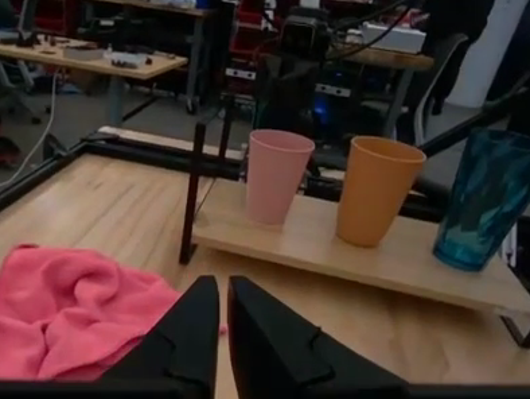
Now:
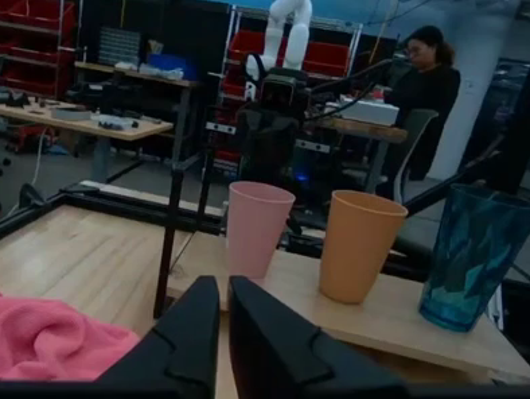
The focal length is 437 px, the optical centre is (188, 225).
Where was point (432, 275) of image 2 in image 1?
[447, 217]
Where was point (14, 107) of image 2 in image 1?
[24, 47]
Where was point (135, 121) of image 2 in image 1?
[148, 58]
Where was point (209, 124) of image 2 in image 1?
[228, 69]
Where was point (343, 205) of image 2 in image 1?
[362, 153]
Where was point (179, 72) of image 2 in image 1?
[192, 0]
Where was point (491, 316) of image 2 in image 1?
[504, 254]
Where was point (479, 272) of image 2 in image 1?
[494, 215]
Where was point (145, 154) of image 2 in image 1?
[160, 89]
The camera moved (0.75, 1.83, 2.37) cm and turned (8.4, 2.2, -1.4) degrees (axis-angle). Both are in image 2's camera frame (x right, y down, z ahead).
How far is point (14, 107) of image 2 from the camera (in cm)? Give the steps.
Match in image 1: (24, 47)
Lens distortion: small
Corrected for the turn = (24, 47) rotated by (-8.4, -2.2, 1.4) degrees = (16, 112)
Shift in y = 112 - 107 = 5 px, too small to triangulate
Estimated depth ~ 219.3 cm
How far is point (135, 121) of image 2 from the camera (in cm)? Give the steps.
Match in image 1: (148, 58)
Lens distortion: small
Corrected for the turn = (148, 58) rotated by (-8.4, -2.2, 1.4) degrees = (136, 126)
Shift in y = 126 - 121 = 5 px, too small to triangulate
Estimated depth ~ 233.4 cm
